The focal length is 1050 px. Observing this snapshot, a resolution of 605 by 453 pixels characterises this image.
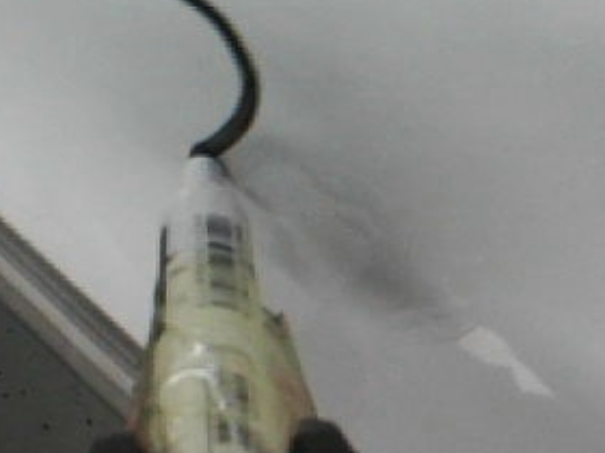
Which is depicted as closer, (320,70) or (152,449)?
(152,449)

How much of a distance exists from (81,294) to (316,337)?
0.06 metres

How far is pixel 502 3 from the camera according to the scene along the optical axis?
0.456 ft

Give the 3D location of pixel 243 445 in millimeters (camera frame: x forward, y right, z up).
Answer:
(117, -7, -24)

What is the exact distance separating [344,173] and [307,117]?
0.01 m

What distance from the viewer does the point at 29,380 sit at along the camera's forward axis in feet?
3.46

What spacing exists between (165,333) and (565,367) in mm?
61

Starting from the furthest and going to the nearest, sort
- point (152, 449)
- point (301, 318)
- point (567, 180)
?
point (301, 318)
point (567, 180)
point (152, 449)

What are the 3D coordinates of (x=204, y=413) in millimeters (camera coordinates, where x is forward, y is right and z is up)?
(120, -11, -21)

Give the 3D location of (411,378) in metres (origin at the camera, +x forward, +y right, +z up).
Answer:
(0.179, 0.018, -0.025)

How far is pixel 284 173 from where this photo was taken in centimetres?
17.4

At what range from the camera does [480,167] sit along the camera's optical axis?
0.499 ft

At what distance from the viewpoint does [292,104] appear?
0.17 metres

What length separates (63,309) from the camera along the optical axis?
226 mm

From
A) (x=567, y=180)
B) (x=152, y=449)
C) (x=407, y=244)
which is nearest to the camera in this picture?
(x=152, y=449)

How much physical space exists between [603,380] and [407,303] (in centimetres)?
3.2

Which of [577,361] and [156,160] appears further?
[156,160]

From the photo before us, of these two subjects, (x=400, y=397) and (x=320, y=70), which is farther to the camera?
(x=400, y=397)

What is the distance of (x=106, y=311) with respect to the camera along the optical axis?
0.22 meters

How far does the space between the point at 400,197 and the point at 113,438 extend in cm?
6.8

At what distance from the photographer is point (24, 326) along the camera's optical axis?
9.14 inches

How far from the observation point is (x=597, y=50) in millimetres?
135
